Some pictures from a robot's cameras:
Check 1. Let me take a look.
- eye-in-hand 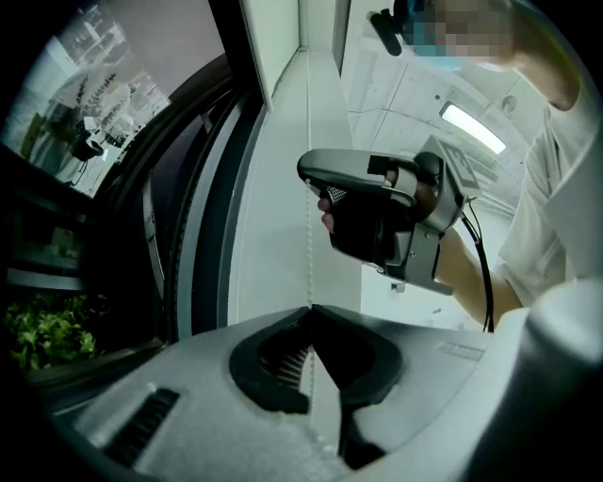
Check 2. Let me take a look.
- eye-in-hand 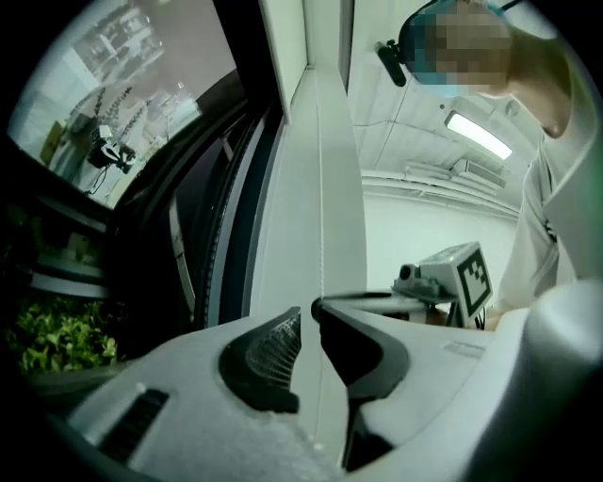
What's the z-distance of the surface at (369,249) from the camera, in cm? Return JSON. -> {"value_cm": 174.5}
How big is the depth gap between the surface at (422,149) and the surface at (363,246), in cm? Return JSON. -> {"value_cm": 101.5}
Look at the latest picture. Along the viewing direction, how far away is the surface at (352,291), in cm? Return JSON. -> {"value_cm": 25.5}
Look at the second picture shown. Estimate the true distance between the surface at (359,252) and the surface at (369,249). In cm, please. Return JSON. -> {"value_cm": 165.1}
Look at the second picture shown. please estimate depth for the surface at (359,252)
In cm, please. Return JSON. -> {"value_cm": 27.4}
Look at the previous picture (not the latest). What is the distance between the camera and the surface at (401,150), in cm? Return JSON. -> {"value_cm": 149.6}
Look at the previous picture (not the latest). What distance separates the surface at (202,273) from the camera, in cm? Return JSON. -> {"value_cm": 19.7}
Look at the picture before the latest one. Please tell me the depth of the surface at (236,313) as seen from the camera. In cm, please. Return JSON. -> {"value_cm": 21.8}
